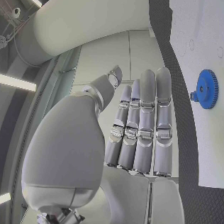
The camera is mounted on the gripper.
Judging from the image, how far is pixel column 38, row 32 from pixel column 117, row 23, in inches? -> 51.1
how far apart pixel column 180, row 127 and pixel column 56, row 78
(in inches) -> 92.4
Guess how far pixel column 77, row 3 is from the lens. (in inches) -> 34.4
I want to know how far pixel column 91, row 19 is from the camera. (in inches) -> 41.8
What distance separates pixel column 117, row 23 from the camera, in inches? -> 44.3
Looking at this photo, is pixel column 38, row 32 or pixel column 180, row 127 farther from where the picture was taken? -> pixel column 38, row 32
